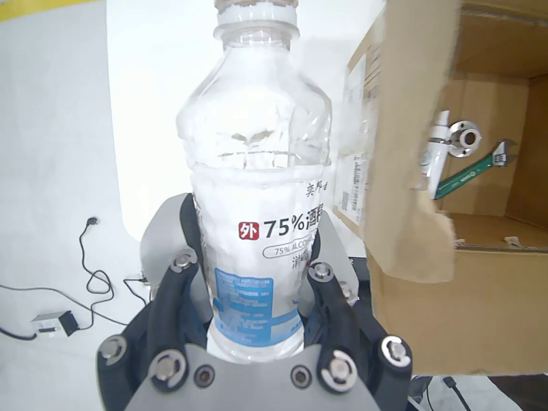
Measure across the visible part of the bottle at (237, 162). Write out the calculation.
Actual size ≈ 5.7 cm
Edges: (187, 162), (329, 162)
Size in pixels = 329 - 187 = 142 px
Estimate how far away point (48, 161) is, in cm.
106.7
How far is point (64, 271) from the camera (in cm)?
119.5
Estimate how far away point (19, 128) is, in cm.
104.0
